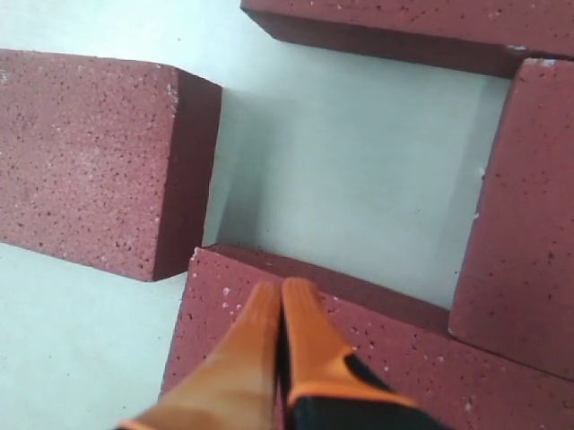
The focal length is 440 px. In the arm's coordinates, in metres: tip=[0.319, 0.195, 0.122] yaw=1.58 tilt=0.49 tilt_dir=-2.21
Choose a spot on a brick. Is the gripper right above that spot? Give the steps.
Brick: at (108, 139)
Spot straight below the gripper: (376, 240)
Gap right in the image: about -0.142 m
Gap up in the image: about 0.052 m
Image right, in the arm's axes = (cos(yaw), sin(yaw)) = (cos(1.58), sin(1.58)) = (-0.009, 1.000)
Image up, in the arm's axes = (-sin(yaw), cos(yaw)) = (-1.000, -0.009)
Move = gap right * image right + gap up * image up = -0.142 * (-0.009, 1.000) + 0.052 * (-1.000, -0.009) = (-0.051, -0.142) m
Goal = tip + move = (0.319, 0.195) + (-0.051, -0.142) = (0.268, 0.053) m
Distance to move = sqrt((-0.051)^2 + (-0.142)^2) = 0.151 m
Lined up (within 0.02 m)? 0.151 >= 0.02, so no
